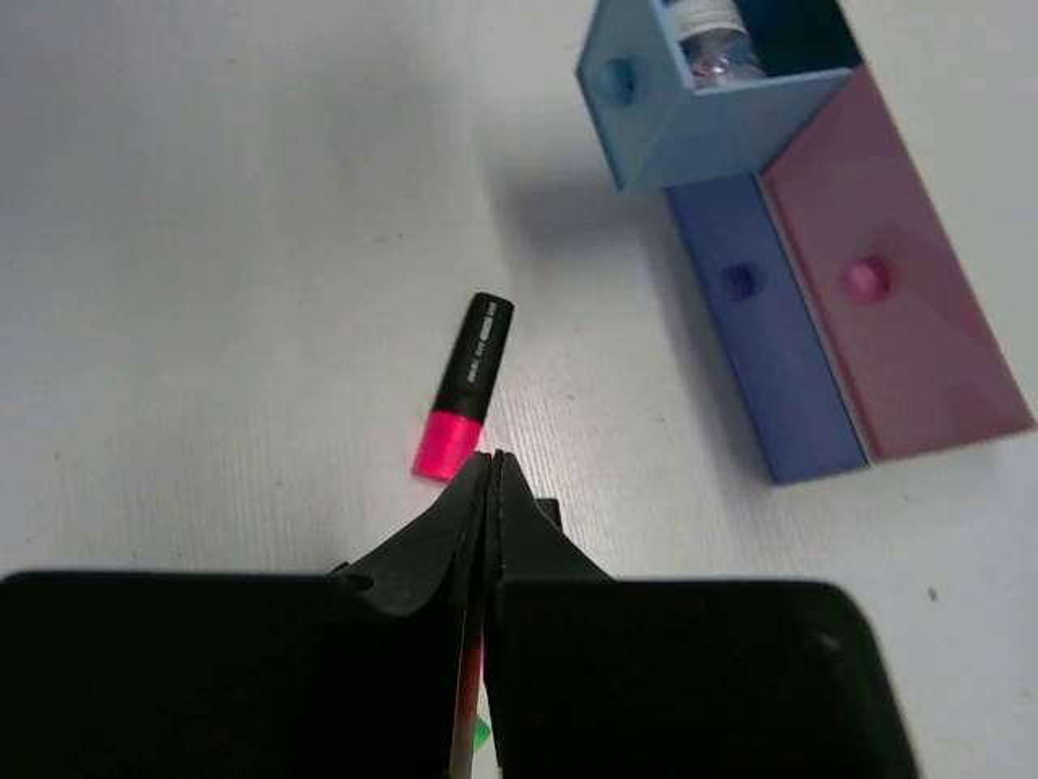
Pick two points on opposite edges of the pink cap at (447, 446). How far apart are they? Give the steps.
Real size ≈ 3.5 cm
Edges: (436, 482), (458, 414)
Size in the image = √((458 − 436)² + (482 − 414)²) = 71 px
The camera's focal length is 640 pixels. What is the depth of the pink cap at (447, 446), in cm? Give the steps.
Depth = focal length × real size ÷ size in the image = 640 × 3.5 ÷ 71 = 31.5 cm
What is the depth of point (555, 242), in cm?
37.7
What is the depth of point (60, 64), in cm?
35.1
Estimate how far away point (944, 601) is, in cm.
36.1
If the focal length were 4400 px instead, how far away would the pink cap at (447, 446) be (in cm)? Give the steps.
Depth = focal length × real size ÷ size in the image = 4400 × 3.5 ÷ 71 = 216.9 cm
